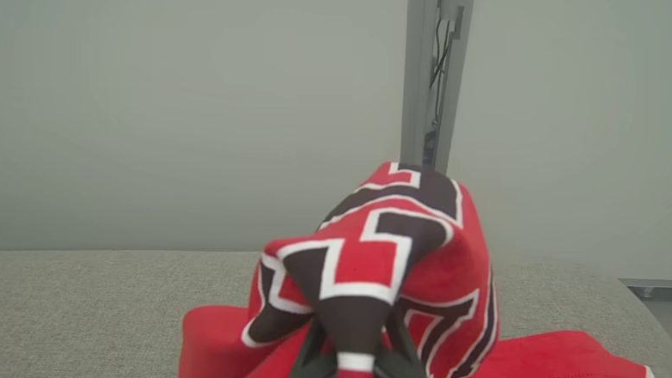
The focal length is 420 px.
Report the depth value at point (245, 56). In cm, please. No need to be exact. roughly 55 centimetres
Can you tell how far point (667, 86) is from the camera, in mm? roughly 537 millimetres
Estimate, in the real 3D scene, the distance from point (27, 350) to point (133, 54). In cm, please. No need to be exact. roughly 38 centimetres
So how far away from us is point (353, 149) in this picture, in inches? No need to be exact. roughly 24 inches
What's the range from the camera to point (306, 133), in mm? roughly 600 millimetres
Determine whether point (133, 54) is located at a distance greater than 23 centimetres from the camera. yep
